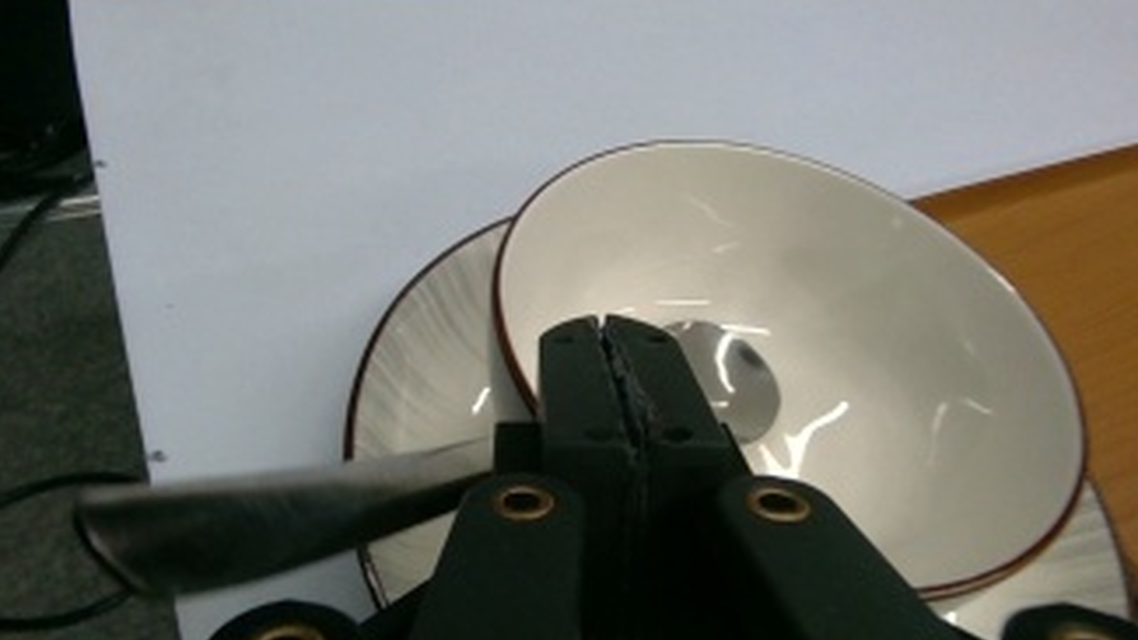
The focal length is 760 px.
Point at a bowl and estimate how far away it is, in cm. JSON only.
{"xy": [730, 236], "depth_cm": 19.2}
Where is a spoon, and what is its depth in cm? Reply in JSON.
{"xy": [740, 375], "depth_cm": 16.9}
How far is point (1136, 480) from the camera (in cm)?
22.7
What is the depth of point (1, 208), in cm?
118.2
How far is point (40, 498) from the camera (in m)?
0.882
